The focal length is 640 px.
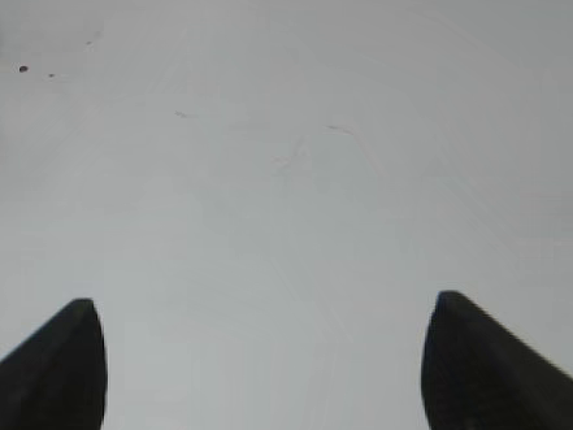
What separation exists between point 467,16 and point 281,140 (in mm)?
196

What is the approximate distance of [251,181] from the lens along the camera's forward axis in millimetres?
423

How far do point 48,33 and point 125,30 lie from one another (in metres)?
0.063

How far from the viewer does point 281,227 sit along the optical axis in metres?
0.399

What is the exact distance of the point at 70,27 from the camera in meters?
0.525

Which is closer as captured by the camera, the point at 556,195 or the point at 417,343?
the point at 417,343

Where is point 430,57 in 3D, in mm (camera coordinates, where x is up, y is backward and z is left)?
(120, -489, -109)

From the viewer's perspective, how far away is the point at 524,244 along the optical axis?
38.6 centimetres

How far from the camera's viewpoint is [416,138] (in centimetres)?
44.1

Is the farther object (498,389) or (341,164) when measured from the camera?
(341,164)

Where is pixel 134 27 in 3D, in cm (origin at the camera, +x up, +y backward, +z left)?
(15.4, -52.4, 12.5)

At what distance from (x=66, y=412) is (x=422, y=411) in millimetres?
262

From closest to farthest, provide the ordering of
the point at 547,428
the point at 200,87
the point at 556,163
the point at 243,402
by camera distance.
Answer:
the point at 547,428 → the point at 243,402 → the point at 556,163 → the point at 200,87

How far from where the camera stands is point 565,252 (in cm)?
38.1

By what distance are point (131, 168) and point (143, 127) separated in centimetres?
3.9

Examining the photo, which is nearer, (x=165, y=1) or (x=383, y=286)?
(x=383, y=286)

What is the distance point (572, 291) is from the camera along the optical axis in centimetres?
36.6

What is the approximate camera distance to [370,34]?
1.666ft

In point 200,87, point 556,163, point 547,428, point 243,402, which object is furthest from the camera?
point 200,87

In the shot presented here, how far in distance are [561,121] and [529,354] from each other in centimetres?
38.8

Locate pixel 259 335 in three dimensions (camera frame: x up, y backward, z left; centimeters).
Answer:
(-6.7, -35.5, 1.5)

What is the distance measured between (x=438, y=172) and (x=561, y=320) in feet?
0.394

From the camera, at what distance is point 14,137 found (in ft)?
1.486
